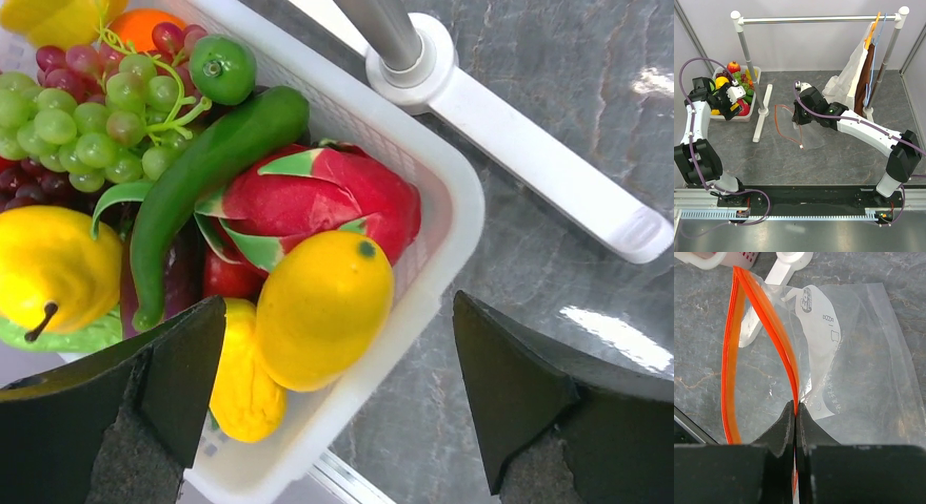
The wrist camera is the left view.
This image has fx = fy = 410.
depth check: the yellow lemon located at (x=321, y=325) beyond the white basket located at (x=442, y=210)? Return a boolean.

False

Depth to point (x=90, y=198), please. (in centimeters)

About 26.1 centimeters

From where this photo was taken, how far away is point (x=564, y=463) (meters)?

About 0.075 meters

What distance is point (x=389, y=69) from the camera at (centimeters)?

About 24.7 centimeters

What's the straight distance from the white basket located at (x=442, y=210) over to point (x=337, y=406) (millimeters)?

About 118 millimeters

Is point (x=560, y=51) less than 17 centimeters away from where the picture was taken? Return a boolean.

False

